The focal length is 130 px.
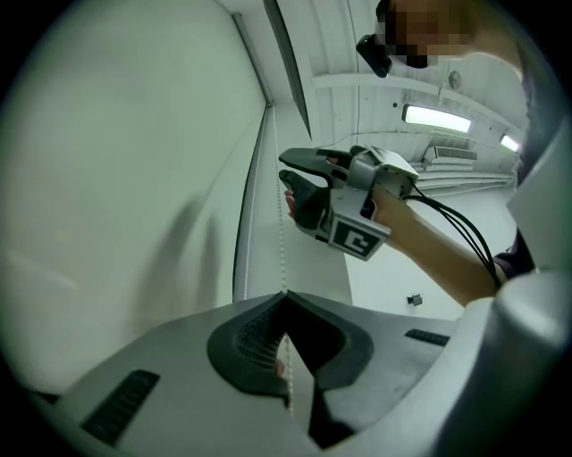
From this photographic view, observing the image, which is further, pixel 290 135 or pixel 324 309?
pixel 290 135

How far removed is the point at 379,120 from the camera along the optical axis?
125.3 centimetres

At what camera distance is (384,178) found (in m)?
0.15

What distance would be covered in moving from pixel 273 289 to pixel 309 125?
1.57 metres

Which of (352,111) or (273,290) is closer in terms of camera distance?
(273,290)

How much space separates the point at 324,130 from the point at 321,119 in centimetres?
16.4

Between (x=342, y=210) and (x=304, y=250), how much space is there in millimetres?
167

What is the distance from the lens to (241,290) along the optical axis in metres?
0.27

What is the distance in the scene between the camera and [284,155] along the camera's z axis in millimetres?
187

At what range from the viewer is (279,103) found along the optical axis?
897mm

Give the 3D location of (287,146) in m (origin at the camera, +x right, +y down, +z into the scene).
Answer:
(0.005, -0.322, 0.485)

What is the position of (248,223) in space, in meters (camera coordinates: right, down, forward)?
(-0.101, -0.012, 0.349)

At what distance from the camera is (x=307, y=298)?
3.66 inches

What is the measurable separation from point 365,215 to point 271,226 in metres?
0.23

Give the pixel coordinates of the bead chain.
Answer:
(281,241)

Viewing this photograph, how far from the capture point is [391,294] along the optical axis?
4.541 ft

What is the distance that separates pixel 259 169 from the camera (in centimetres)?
45.4

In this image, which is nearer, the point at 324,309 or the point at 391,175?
the point at 324,309
